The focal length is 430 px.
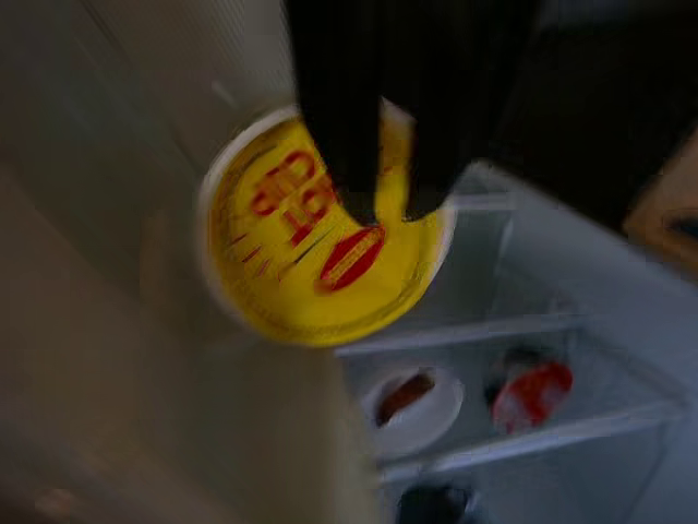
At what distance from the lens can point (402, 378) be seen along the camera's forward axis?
1.872ft

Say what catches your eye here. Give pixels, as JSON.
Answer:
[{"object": "yellow lid", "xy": [315, 257]}]

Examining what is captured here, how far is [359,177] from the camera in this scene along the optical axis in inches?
3.29

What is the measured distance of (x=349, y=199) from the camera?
9.1 cm

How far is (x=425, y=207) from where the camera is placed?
89 mm
